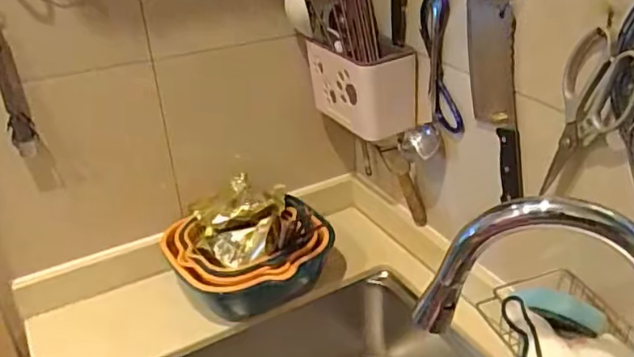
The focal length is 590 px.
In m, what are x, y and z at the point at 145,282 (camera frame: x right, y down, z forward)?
(-0.274, 0.169, 1.012)

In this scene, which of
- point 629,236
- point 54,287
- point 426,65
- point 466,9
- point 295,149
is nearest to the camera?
point 629,236

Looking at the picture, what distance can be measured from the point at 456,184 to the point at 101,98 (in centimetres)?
55.0

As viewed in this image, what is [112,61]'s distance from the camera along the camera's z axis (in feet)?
3.018

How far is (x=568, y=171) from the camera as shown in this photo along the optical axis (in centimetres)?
65.5

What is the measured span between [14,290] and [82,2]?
0.441m

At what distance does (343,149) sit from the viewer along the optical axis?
1.131 metres

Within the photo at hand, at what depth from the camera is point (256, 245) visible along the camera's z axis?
91.6 cm

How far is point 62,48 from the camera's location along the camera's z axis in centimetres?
87.5

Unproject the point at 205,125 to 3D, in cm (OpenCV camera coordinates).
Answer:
(-20.4, -10.0, 114.9)

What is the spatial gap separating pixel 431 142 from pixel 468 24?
189mm

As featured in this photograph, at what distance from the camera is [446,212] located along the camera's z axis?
3.149 feet

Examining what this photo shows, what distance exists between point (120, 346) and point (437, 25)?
0.706m

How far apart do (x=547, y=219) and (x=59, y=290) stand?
2.589ft

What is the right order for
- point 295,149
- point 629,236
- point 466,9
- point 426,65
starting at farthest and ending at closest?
point 295,149 → point 426,65 → point 466,9 → point 629,236

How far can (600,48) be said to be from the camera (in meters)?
0.586

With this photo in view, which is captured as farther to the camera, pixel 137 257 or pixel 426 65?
pixel 137 257

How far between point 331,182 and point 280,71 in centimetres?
23.9

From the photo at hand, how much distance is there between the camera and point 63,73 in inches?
34.82

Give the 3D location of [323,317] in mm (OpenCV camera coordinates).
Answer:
(16, 245, 1062)

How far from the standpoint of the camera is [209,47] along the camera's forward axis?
3.463 ft

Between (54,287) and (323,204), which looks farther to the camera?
(323,204)

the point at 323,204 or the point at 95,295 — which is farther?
the point at 323,204
